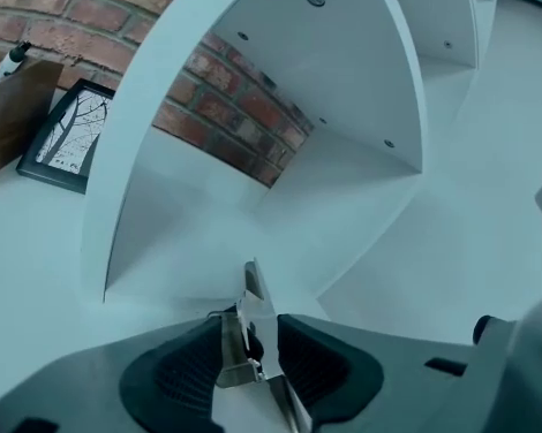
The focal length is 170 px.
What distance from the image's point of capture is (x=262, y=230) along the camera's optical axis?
0.349 m

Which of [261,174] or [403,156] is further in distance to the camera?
[261,174]

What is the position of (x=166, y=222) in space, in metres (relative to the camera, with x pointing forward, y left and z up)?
(0.172, 0.115, -0.006)

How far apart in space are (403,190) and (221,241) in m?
0.254

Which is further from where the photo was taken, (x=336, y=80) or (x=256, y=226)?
(x=256, y=226)

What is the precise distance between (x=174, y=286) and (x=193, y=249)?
0.055m

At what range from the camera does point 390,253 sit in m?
0.339

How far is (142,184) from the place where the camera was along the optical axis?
19.5 cm

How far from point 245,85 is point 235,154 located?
150mm

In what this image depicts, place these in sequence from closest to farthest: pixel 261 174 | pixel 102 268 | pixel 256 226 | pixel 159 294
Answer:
pixel 102 268 → pixel 159 294 → pixel 256 226 → pixel 261 174

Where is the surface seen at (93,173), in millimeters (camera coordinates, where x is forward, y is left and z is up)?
(45, 64, 18)

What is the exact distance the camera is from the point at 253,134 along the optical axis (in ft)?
1.250

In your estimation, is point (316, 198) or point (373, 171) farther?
point (316, 198)

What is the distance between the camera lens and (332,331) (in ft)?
0.216

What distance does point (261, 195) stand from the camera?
1.260 ft

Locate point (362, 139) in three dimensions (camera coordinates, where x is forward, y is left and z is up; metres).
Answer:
(0.254, -0.145, 0.121)

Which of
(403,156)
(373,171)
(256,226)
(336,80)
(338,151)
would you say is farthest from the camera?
(256,226)

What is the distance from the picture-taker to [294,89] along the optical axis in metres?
0.246

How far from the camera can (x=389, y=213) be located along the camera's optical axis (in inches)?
8.64

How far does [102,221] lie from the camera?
0.055 m

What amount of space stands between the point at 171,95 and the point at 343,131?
309mm

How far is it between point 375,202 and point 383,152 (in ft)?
0.251

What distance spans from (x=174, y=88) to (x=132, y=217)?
0.263 m
